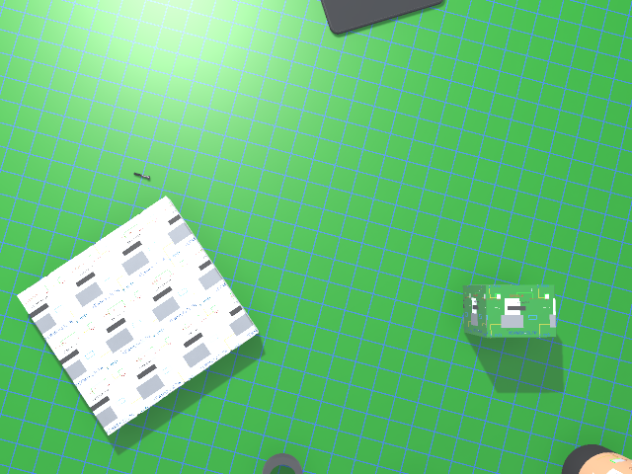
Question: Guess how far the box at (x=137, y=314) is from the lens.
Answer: 76cm.

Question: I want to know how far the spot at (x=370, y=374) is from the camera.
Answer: 81cm.

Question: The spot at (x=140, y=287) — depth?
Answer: 76cm.

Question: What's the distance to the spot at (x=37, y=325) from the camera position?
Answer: 75cm.

